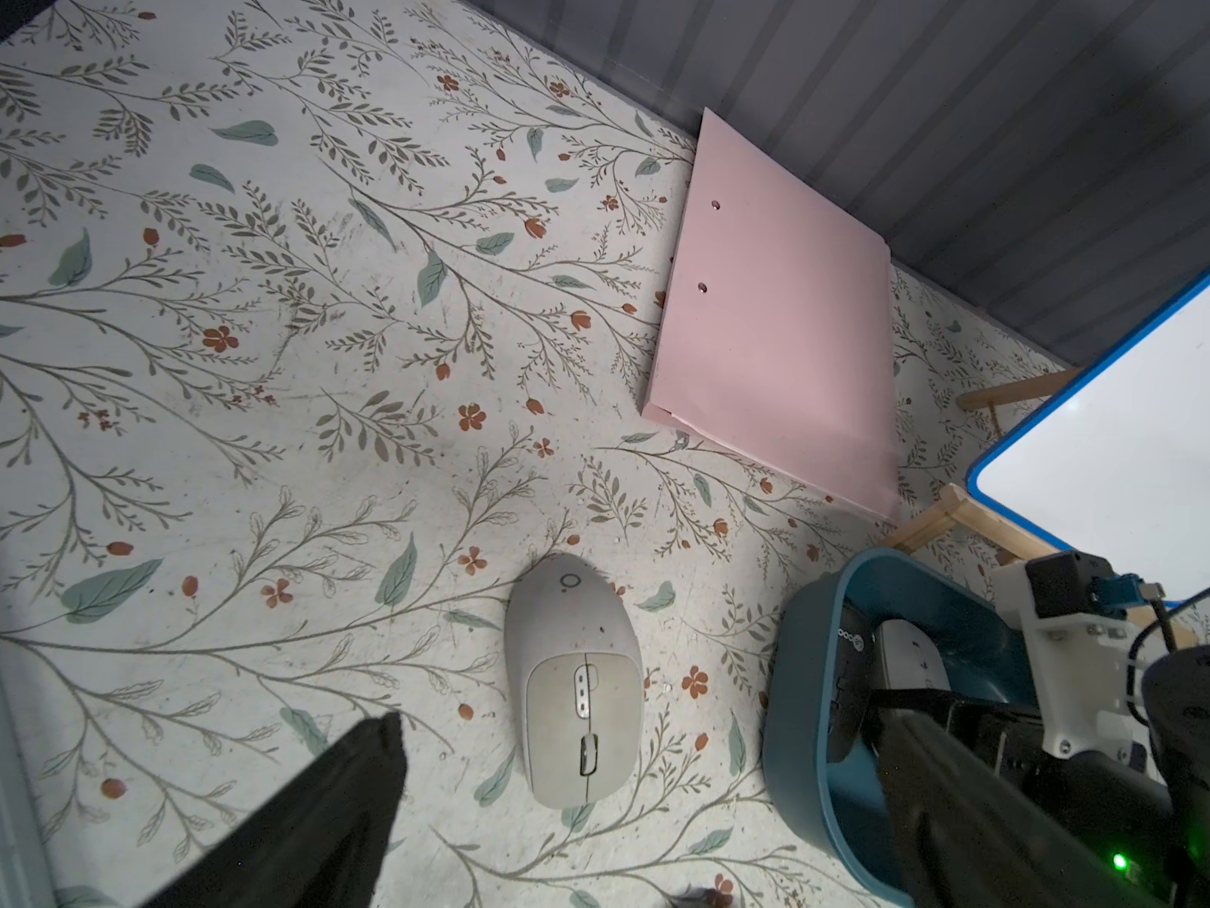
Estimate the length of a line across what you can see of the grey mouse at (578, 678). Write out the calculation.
True size ≈ 6.4 cm
Endpoints: (510, 688), (641, 670)
Size in the image = √((641 - 510)² + (688 - 670)²) = 132 px
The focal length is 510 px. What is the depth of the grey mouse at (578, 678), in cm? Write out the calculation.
Depth = focal length · true size / size in the image = 510 · 6.4 / 132 = 24.7 cm
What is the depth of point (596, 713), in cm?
23.9
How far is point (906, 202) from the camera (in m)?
0.530
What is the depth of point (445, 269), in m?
0.328
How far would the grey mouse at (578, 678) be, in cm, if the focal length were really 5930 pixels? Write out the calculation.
Depth = focal length · true size / size in the image = 5930 · 6.4 / 132 = 287.5 cm
